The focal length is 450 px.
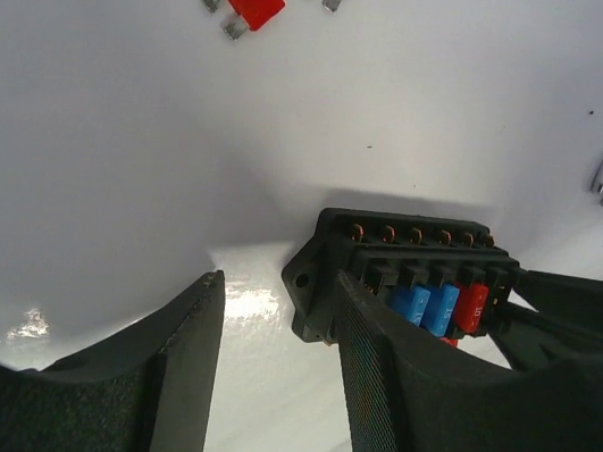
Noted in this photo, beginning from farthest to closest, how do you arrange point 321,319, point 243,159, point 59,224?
point 321,319 → point 243,159 → point 59,224

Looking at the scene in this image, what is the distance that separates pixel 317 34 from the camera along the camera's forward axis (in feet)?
0.462

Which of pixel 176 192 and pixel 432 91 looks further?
pixel 432 91

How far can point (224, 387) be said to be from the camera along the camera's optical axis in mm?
169

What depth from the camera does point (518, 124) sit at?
0.209 metres

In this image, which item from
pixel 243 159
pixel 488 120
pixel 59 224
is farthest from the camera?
pixel 488 120

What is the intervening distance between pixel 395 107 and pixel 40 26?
0.386 feet

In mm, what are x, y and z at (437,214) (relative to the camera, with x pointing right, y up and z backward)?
(60, 5, -200)

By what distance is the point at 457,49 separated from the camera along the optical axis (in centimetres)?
17.4

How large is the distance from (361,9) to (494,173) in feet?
0.349

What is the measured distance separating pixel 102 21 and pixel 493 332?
19.5 centimetres

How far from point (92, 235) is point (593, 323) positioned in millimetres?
213

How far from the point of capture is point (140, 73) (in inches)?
4.62

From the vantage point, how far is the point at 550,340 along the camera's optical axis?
0.186 m

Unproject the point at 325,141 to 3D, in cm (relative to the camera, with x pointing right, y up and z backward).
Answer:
(0.8, 3.0, -15.6)

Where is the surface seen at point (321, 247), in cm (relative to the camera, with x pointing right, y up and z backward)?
(0.7, -0.8, -16.2)

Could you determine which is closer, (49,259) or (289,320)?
(49,259)

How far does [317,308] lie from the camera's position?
0.166m

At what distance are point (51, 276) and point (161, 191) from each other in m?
0.039

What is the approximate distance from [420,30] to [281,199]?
0.080 meters

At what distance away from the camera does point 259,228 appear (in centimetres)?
15.4

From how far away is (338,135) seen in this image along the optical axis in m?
0.158

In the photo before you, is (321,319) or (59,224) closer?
(59,224)
